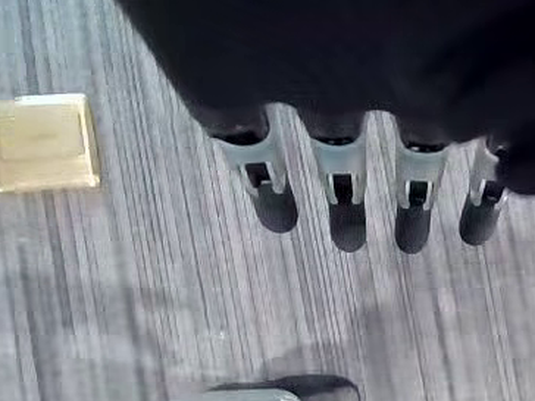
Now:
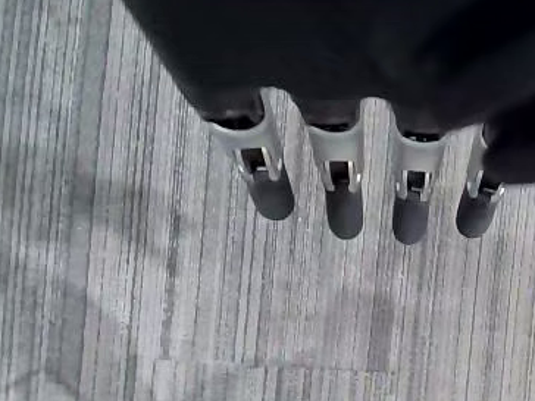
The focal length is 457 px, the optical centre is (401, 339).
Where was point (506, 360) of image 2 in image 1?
out of view
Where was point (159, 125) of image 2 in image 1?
hidden
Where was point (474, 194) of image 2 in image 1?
on the gripper
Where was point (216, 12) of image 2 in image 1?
on the gripper
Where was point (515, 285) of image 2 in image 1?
out of view
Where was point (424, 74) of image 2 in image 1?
on the gripper
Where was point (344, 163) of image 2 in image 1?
on the gripper
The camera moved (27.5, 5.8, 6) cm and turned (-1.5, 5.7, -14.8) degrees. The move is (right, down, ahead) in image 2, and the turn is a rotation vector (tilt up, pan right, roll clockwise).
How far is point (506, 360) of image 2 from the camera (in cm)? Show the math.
Match in image 1: out of view, so can't triangulate
Estimated depth ≈ 68.0 cm
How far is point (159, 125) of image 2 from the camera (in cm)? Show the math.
Match in image 1: hidden, so can't triangulate
Estimated depth ≈ 52.6 cm
